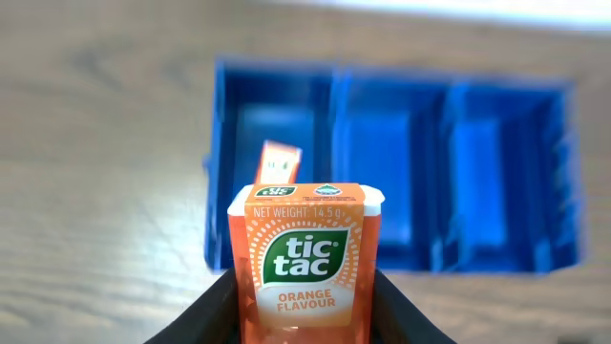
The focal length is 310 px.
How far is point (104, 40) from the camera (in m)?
0.327
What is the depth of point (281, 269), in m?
0.075
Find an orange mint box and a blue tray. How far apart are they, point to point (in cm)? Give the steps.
Orange mint box: pixel (304, 225), depth ≈ 7.2 cm
Blue tray: pixel (452, 139), depth ≈ 26.0 cm
Difference in the image plane ≈ 13.5 cm
Depth difference = 26.0 - 7.2 = 18.8 cm
Total distance = sqrt(difference in the image plane^2 + depth difference^2) = sqrt(13.5^2 + 18.8^2) = 23.1 cm
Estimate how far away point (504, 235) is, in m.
0.321
